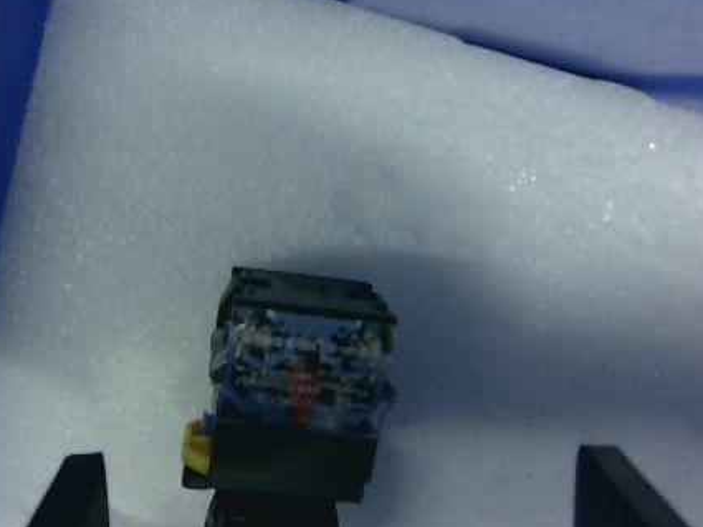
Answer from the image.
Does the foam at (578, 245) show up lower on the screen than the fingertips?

No.

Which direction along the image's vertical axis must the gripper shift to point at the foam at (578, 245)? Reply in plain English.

Going by the hand-eye camera, the hand must shift toward the foam at (578, 245) up.

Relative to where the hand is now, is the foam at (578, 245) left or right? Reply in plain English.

To bring the tool in line with the foam at (578, 245), nudge it right.

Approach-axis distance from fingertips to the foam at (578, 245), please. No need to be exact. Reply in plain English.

Counting only the direction the gripper points, the foam at (578, 245) is ahead of the jaw tips by 1 inch.

